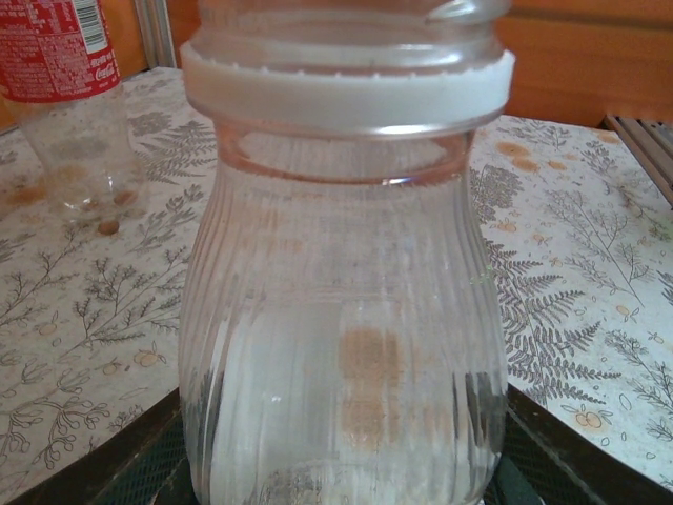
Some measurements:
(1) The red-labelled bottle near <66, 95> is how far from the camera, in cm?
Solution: 24.8 cm
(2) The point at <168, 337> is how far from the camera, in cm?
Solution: 24.7 cm
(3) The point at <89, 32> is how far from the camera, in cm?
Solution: 24.5 cm
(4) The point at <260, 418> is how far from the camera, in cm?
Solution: 6.7 cm
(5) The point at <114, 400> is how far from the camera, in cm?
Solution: 21.2 cm
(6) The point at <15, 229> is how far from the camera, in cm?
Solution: 31.8 cm
